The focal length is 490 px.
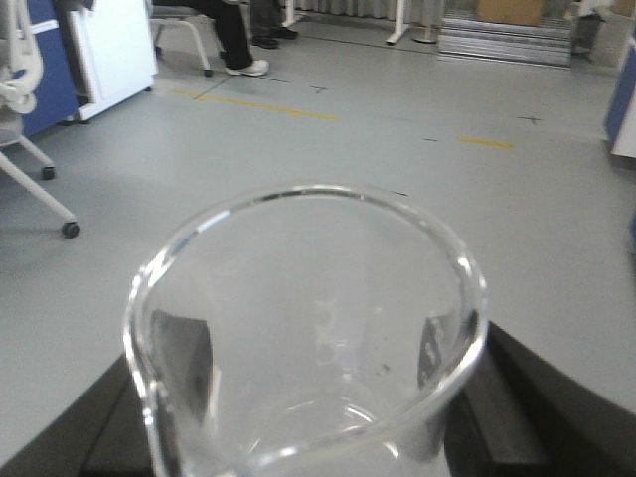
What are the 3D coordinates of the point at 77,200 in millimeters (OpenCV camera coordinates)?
(-991, -91, 2046)

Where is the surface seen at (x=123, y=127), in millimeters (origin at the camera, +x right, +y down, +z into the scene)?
(-1035, -508, 2651)

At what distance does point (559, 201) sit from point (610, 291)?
1.919 feet

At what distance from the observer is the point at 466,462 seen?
0.301 feet

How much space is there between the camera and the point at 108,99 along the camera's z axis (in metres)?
2.793

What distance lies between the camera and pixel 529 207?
2119 mm

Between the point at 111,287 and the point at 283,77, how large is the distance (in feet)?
7.258

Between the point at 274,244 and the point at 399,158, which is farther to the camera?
the point at 399,158

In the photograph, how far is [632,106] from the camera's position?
224.6 cm

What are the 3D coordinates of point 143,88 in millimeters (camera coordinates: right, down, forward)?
(-1069, -825, 3052)

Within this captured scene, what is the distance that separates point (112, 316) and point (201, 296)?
5.038 ft

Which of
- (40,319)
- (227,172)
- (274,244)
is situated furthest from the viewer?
(227,172)

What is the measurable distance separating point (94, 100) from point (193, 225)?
2910mm

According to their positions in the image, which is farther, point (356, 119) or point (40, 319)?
point (356, 119)

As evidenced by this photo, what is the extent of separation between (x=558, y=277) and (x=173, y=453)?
73.78 inches

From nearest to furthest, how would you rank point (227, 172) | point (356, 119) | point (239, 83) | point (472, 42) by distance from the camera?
point (227, 172)
point (356, 119)
point (239, 83)
point (472, 42)

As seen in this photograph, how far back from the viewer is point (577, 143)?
2.652 m

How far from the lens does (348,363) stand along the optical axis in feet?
0.437

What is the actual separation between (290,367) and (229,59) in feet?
11.203

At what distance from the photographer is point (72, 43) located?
2.513 metres

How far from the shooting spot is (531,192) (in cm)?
222.0

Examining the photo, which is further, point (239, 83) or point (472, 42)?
point (472, 42)

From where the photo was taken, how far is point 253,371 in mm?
128
